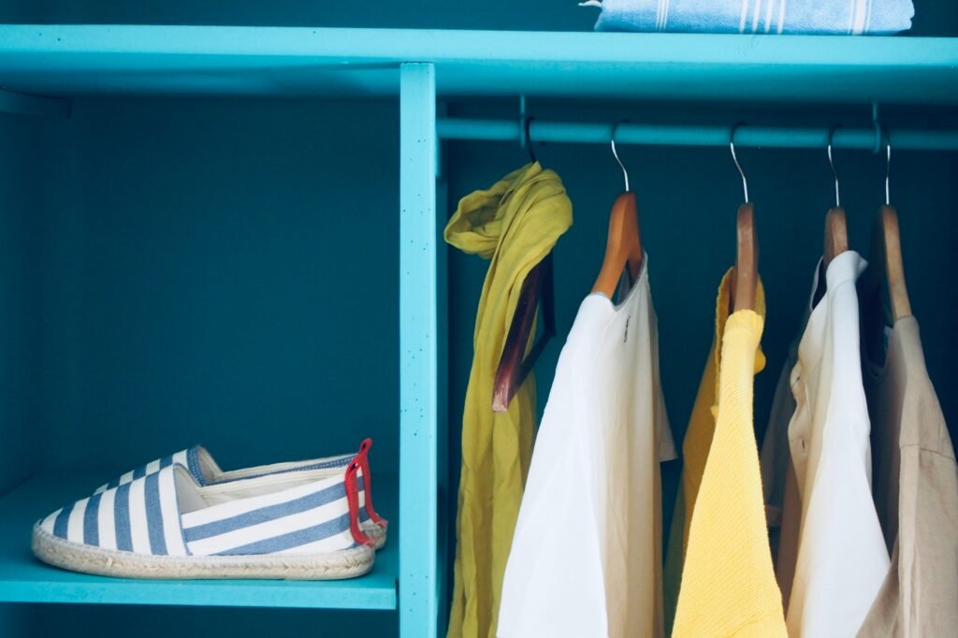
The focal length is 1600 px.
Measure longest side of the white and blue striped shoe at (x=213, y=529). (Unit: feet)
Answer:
0.8
